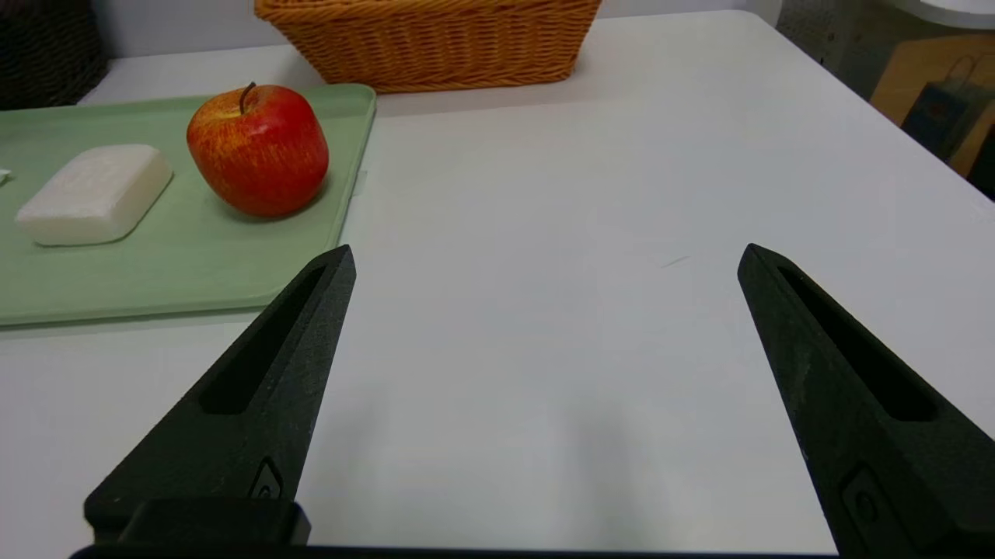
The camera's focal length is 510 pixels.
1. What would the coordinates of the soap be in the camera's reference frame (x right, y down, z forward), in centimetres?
[-25.6, -5.0, 31.2]
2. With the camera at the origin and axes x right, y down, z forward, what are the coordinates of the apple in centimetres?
[-13.9, -7.8, 28.7]
